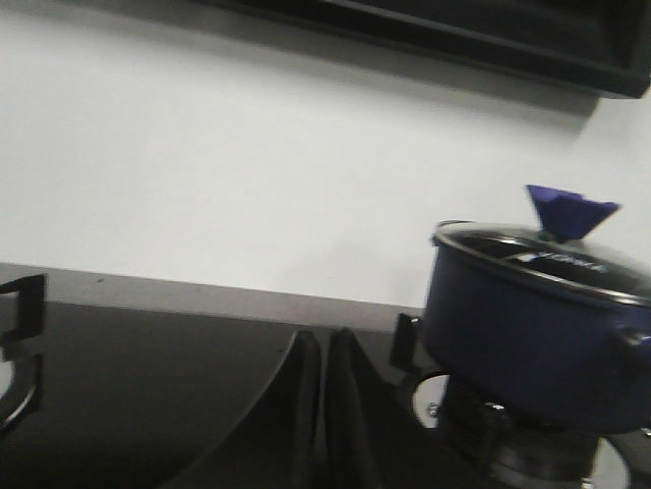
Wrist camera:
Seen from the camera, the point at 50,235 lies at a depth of 54.1 cm.
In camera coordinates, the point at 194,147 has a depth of 54.6 cm.
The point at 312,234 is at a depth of 59.8 cm.
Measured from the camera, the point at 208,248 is 57.7 cm away.
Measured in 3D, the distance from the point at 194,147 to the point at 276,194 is 10.3 cm.
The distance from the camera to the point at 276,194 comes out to 57.6 cm.
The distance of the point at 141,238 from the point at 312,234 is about 19.3 cm.
